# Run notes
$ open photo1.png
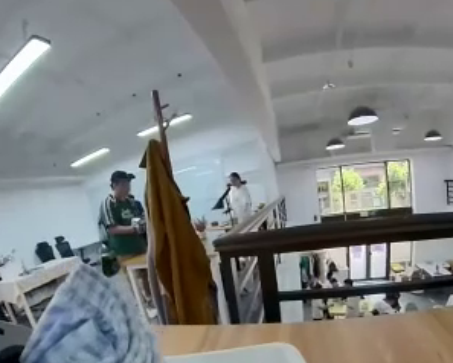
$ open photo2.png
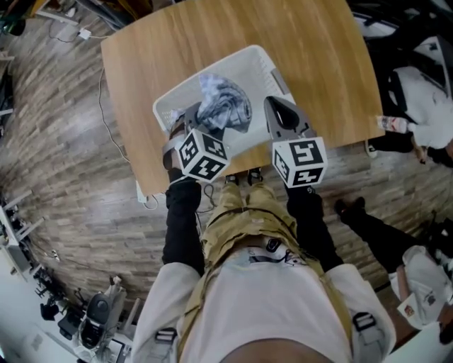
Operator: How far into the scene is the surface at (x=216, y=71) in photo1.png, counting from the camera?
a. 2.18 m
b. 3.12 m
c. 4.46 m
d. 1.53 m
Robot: c. 4.46 m
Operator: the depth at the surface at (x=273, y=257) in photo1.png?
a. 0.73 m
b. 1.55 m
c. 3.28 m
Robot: a. 0.73 m
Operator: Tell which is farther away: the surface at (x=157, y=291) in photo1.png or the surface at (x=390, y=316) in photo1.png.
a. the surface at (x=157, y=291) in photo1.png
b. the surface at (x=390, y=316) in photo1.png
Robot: a. the surface at (x=157, y=291) in photo1.png
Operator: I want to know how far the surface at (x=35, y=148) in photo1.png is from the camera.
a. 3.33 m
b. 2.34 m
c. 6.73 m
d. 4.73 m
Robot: d. 4.73 m
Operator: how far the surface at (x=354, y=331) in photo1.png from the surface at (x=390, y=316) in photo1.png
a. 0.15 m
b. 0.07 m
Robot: a. 0.15 m
